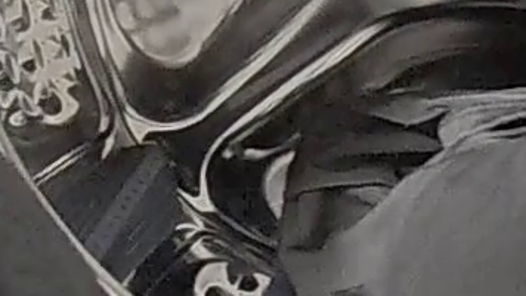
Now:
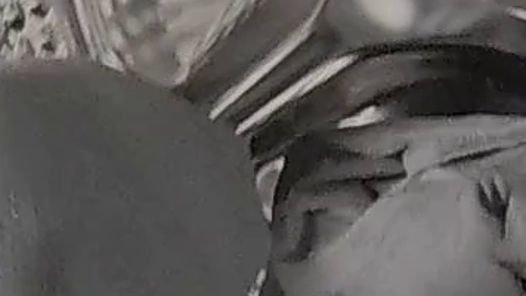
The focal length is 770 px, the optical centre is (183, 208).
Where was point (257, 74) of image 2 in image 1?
[269, 53]
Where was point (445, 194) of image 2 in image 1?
[493, 157]
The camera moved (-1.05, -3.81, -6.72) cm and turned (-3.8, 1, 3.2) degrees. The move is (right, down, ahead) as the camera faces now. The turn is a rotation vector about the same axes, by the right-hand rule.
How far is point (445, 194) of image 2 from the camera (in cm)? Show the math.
In image 1: (493, 157)
Lens distortion: too large to triangulate
Depth by eye ≈ 33.7 cm
